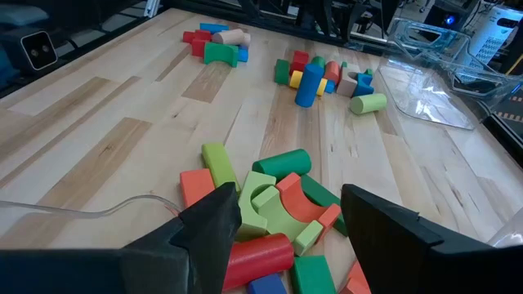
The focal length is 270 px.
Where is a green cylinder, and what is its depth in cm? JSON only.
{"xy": [289, 162], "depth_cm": 28.5}
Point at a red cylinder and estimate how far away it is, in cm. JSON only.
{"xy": [262, 256], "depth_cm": 20.0}
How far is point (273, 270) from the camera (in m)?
0.202
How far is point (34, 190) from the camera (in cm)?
23.4
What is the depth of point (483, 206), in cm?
32.9
